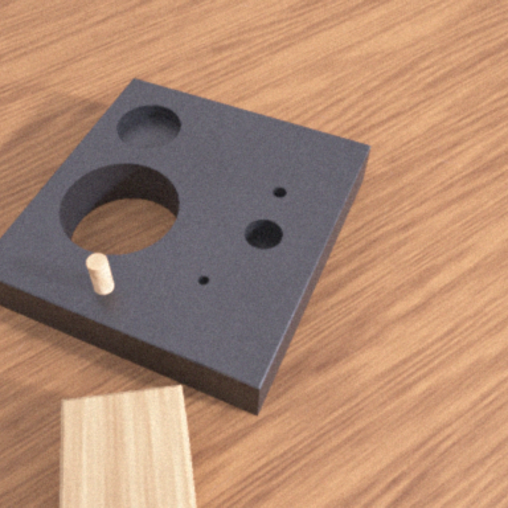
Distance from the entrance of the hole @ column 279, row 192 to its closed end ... 0.5 centimetres
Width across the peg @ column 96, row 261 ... 0.8 centimetres
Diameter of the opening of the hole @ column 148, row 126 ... 3.0 centimetres
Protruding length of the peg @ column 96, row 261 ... 1.6 centimetres
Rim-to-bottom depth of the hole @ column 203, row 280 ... 0.4 centimetres
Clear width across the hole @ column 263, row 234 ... 1.5 centimetres
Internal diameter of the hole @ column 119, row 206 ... 5.0 centimetres
